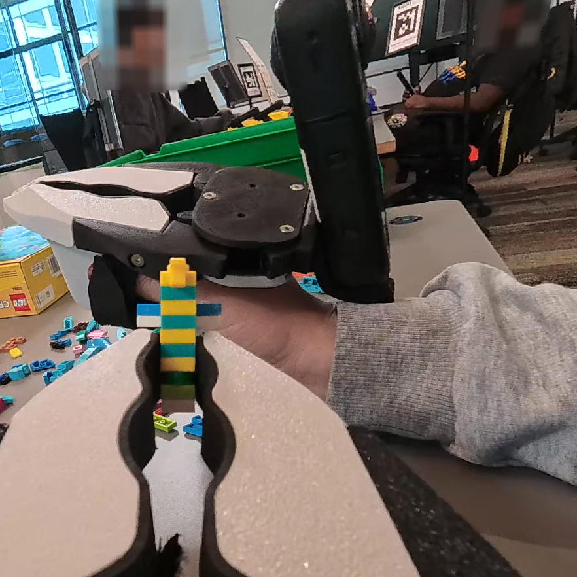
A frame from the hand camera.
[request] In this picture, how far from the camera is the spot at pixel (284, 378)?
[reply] 10.9 centimeters
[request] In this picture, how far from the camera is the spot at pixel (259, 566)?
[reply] 6.6 centimeters
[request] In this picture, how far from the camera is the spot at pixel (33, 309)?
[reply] 53.4 centimeters
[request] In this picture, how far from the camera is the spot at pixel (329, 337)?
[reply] 25.0 centimeters
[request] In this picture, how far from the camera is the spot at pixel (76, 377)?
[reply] 9.9 centimeters
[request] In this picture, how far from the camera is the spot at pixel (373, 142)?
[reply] 21.9 centimeters
